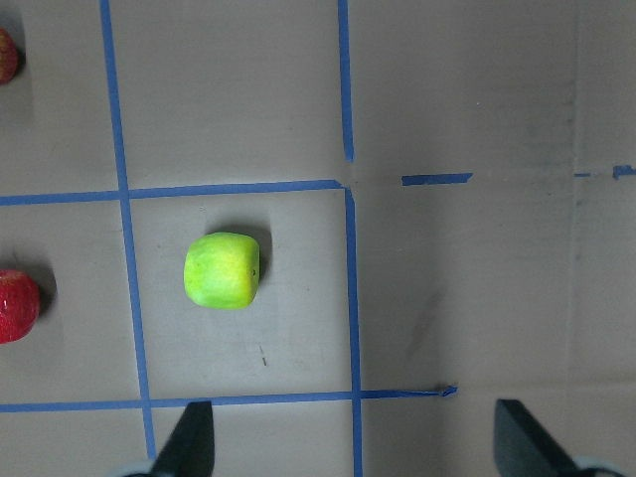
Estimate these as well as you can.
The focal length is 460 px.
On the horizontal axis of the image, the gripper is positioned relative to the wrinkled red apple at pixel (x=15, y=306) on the right.
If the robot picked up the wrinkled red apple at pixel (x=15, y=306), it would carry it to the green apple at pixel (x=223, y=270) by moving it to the right in the frame.
